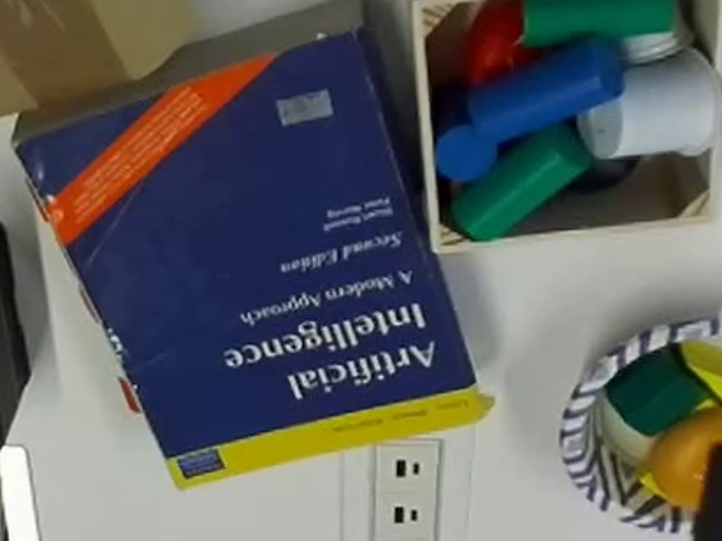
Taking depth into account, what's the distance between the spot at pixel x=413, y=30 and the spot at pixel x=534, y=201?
About 0.100m apart.

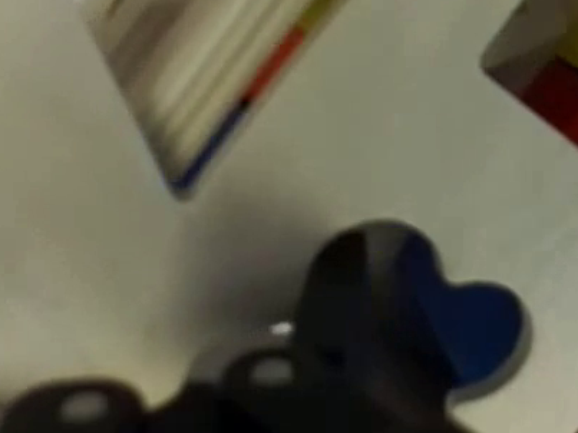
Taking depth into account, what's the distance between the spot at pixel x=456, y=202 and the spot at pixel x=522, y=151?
About 0.012m apart.

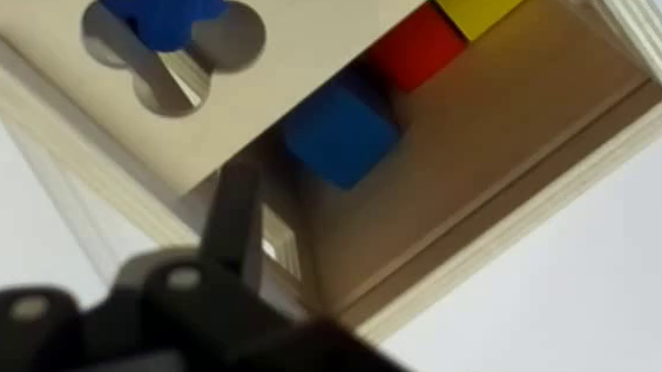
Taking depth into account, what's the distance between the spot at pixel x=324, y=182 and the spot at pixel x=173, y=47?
About 0.099m apart.

